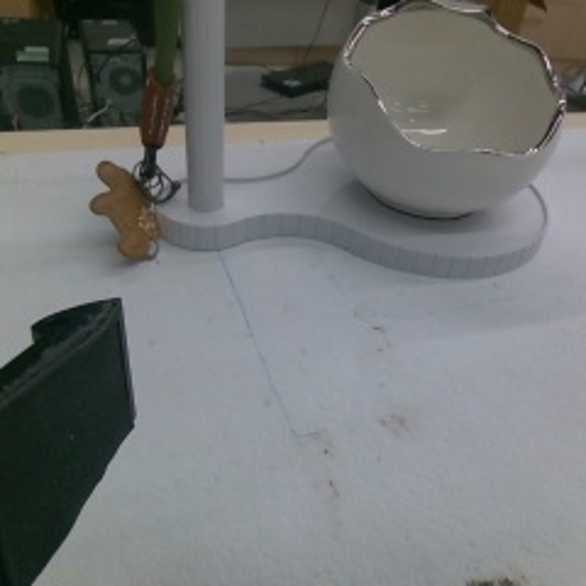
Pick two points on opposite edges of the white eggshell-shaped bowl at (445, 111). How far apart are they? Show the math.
Physical size ~ 13.0 cm
Edges: (348, 39), (532, 179)
Apparent size = sqrt((532 - 348)**2 + (179 - 39)**2) = 231 px
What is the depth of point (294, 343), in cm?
24.9
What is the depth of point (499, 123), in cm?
34.1
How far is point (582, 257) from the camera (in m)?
0.340
